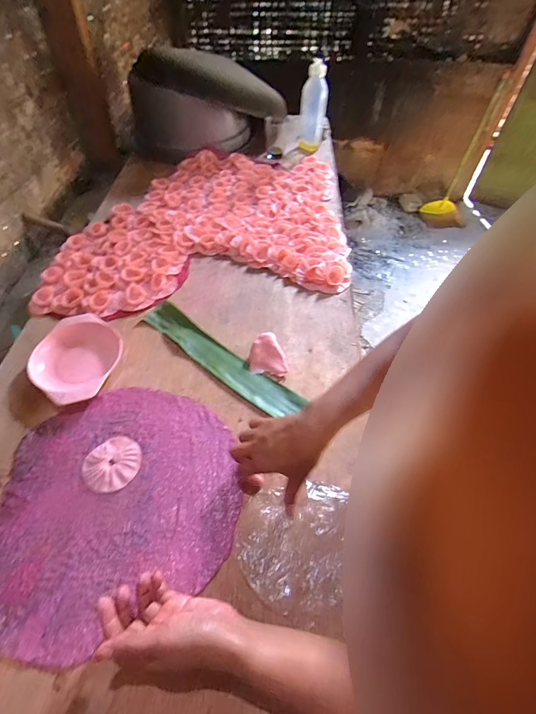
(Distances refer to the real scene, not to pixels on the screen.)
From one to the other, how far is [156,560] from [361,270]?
84.27 inches

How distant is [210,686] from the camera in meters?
0.352

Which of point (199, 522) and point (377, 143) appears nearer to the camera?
point (199, 522)

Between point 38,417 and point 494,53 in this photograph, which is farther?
point 494,53

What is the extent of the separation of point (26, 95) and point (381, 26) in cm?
207.3

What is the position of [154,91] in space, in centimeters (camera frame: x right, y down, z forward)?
(-34.4, -80.7, 104.2)

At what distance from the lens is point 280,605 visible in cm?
39.3

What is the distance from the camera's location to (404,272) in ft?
7.361

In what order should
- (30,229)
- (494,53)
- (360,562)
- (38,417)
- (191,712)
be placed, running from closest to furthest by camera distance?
(191,712), (360,562), (38,417), (30,229), (494,53)

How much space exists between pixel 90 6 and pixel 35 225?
0.782 m

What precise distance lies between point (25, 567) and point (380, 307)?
6.509 feet

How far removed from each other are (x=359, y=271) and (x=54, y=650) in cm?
222.9

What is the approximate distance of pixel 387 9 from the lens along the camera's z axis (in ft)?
6.315

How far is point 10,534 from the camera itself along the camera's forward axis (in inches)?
17.34

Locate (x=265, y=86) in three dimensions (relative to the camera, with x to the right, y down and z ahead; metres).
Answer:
(-0.007, -0.885, 1.118)

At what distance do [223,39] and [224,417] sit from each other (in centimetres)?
239.7

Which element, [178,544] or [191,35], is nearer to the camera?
[178,544]

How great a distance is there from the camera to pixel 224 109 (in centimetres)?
104.4

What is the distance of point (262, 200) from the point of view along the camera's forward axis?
3.048 feet

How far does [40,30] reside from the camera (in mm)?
903

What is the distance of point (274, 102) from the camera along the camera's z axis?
1.128 m

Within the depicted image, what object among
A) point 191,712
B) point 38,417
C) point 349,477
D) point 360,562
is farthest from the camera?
point 38,417

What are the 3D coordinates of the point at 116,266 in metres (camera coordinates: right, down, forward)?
(-0.334, -0.201, 0.757)
